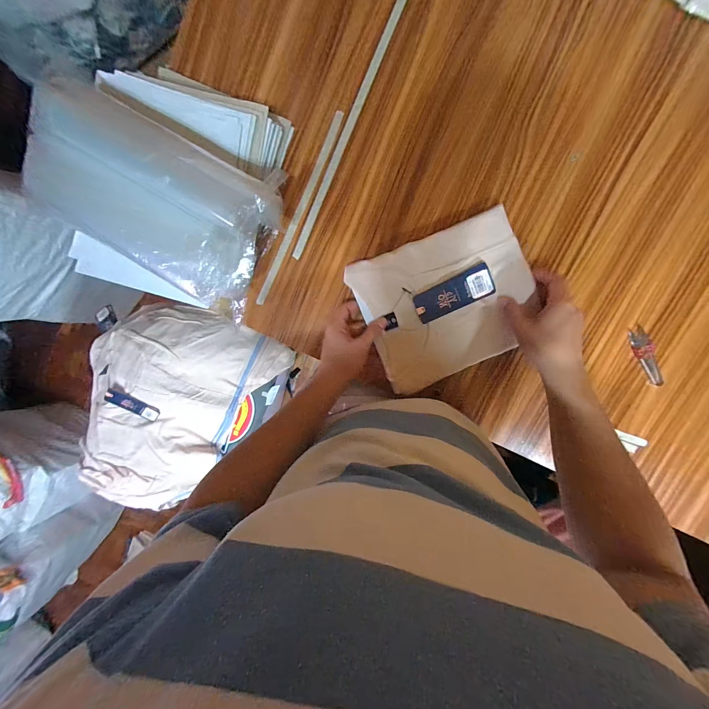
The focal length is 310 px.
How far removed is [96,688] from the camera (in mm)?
144

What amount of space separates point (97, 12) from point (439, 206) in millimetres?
1072

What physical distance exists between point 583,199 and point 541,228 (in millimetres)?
70

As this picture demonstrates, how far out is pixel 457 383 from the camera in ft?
1.689

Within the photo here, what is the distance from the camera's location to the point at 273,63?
461 mm

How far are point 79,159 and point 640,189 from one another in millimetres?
748

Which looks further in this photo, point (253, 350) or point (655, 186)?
point (253, 350)

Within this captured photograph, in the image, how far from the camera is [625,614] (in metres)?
0.194

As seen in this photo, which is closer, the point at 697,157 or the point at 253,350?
the point at 697,157

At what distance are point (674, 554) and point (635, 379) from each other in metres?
0.281

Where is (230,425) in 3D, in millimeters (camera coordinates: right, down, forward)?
(-339, 193, 842)

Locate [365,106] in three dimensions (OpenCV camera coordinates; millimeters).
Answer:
(17, -373, 464)

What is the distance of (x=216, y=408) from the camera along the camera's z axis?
80.4 cm

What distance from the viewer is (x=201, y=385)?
78.0 centimetres

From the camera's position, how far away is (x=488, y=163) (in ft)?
1.526

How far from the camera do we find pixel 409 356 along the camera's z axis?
0.489m

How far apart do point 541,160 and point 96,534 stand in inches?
76.50

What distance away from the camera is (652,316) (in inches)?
18.80

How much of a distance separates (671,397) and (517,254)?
1.137ft

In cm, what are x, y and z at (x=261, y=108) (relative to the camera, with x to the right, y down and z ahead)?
(-12.6, -33.3, 41.8)

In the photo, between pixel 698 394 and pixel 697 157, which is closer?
pixel 697 157
